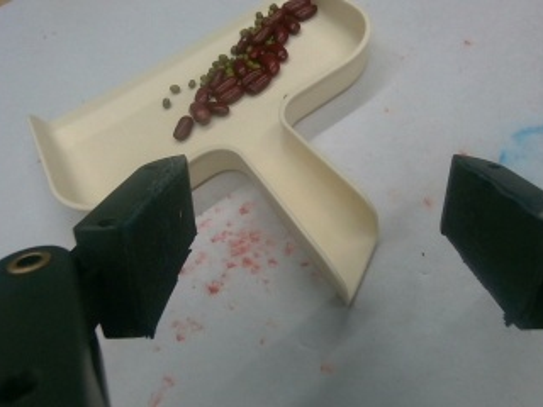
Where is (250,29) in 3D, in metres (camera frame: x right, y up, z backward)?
(-0.012, 0.105, -0.223)

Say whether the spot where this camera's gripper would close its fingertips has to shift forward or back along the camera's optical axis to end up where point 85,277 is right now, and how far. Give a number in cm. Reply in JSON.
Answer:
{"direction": "back", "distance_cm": 3.2}

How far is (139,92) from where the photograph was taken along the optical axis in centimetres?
22.4

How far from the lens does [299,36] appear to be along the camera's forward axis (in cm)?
21.6

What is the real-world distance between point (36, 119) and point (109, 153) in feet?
0.163

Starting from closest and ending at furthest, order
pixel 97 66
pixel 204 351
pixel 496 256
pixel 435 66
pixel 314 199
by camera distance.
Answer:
pixel 496 256 < pixel 204 351 < pixel 314 199 < pixel 435 66 < pixel 97 66

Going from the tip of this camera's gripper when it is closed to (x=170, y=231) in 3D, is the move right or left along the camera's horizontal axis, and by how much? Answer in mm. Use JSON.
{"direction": "left", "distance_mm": 38}

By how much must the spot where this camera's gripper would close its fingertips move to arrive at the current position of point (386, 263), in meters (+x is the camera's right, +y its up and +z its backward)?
(0.030, -0.028, -0.031)

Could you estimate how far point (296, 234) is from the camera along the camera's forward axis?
0.149 m

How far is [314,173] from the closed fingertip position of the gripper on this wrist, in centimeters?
6.0

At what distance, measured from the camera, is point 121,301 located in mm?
78

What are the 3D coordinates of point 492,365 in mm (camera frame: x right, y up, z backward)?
(71, -52, -112)

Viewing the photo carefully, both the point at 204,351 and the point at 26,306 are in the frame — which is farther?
the point at 204,351

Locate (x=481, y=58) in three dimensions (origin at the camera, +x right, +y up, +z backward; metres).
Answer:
(0.106, 0.073, -0.177)

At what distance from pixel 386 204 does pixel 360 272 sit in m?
0.031

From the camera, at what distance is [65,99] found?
0.238 meters

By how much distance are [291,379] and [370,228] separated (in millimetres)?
64

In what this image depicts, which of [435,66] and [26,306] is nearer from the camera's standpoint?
[26,306]

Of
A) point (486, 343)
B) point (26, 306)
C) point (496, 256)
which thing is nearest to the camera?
point (26, 306)

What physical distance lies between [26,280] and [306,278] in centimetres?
9.4

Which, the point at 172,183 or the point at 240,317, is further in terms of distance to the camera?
the point at 240,317

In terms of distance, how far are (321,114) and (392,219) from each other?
0.221 ft

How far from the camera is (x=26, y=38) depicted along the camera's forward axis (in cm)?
28.8

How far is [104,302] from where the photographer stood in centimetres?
7.9

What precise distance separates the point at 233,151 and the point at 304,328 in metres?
0.082

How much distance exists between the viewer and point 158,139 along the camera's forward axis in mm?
201

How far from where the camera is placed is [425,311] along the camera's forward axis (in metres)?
0.126
